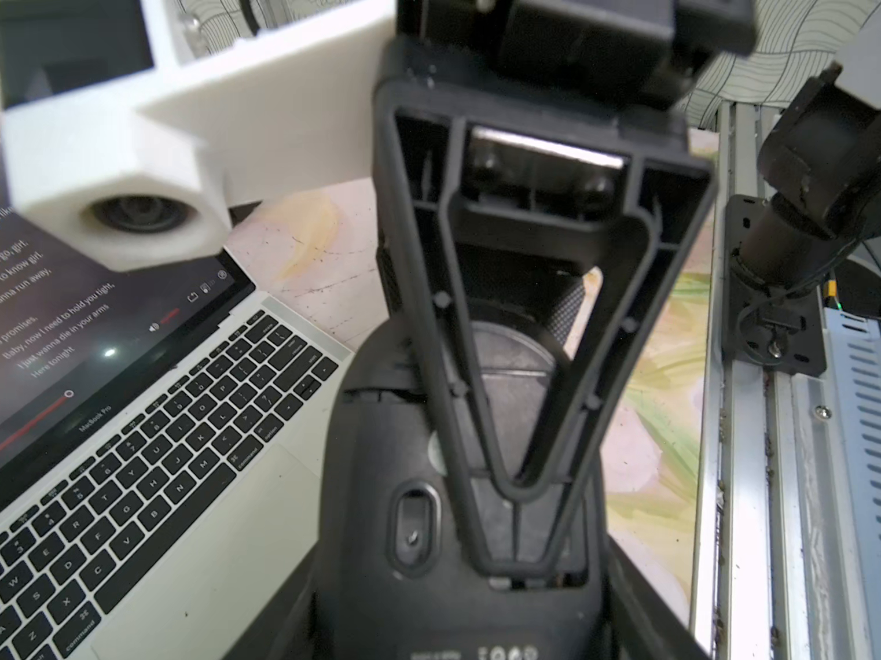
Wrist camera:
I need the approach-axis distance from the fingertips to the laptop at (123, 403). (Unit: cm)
About 18.9 centimeters
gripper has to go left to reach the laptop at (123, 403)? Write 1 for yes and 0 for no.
1
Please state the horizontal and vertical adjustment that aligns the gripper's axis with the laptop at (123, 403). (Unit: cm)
26.6 centimeters to the left / 9.4 centimeters down
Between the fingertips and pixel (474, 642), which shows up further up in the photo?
The fingertips
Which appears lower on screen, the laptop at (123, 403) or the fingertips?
The fingertips
